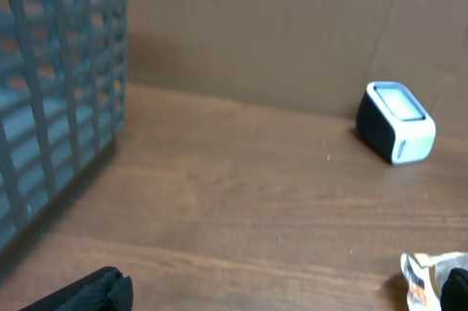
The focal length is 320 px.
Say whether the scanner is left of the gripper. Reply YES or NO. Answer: NO
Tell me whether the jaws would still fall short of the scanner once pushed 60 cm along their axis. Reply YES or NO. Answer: NO
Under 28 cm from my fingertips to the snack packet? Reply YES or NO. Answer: YES
